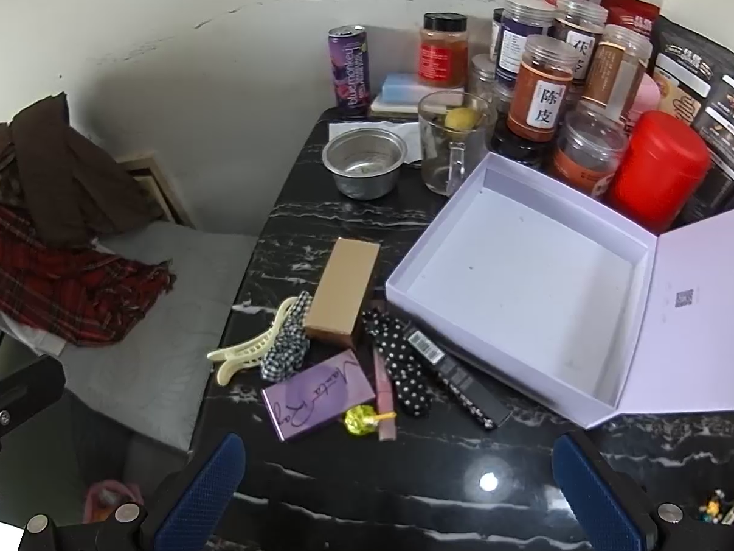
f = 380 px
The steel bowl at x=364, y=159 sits 45.2 cm from the camera.
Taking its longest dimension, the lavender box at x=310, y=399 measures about 9.0 cm.
